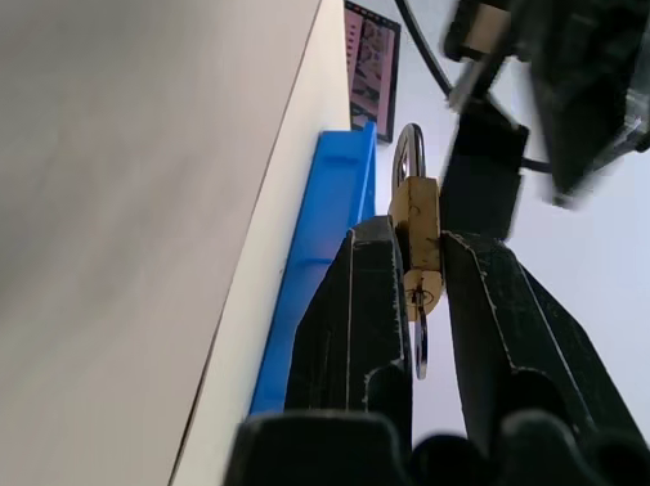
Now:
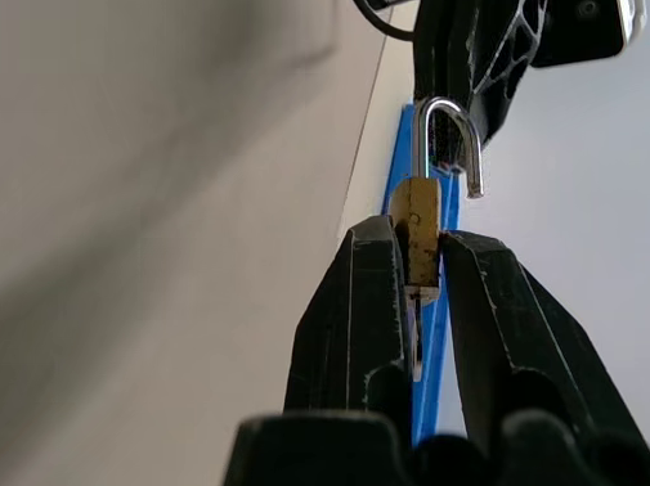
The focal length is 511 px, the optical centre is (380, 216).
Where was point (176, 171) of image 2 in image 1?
[77, 197]
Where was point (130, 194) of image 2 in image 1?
[26, 219]
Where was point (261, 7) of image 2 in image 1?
[174, 43]
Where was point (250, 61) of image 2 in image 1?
[160, 93]
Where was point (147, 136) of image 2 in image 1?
[47, 164]
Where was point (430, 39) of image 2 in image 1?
moved
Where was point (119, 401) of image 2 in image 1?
[2, 420]
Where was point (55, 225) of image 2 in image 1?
out of view
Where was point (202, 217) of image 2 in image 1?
[103, 241]
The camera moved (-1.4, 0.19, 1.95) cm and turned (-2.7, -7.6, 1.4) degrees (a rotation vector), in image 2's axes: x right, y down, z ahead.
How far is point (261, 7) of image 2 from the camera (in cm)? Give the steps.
In image 1: (174, 43)
Lens distortion: small
With the camera's turn undone = (174, 43) rotated by (2.7, 7.6, -1.4) degrees = (242, 28)
Parallax in y = 28 - 7 = 21 px
Pixels from centre = 28 - 216 = -188 px
Depth = (focal length · move down - pixels from centre · move ahead) / parallax = (511 · 0.19 - (-188) · 1.95) / 21 = (97.09 - (-366.6)) / 21 = 463.69 / 21 = 22.1 cm
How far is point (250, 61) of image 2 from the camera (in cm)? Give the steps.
In image 1: (160, 93)
Lens distortion: small
With the camera's turn undone = (160, 93) rotated by (2.7, 7.6, -1.4) degrees = (231, 78)
Parallax in x = 231 - 250 = -19 px
Pixels from centre = 231 - 380 = -149 px
Depth = (focal length · move right - pixels from centre · move ahead) / parallax = (511 · (-1.4) - (-149) · 1.95) / (-19) = (-715.4 - (-290.55)) / (-19) = -424.85 / (-19) = 22.4 cm
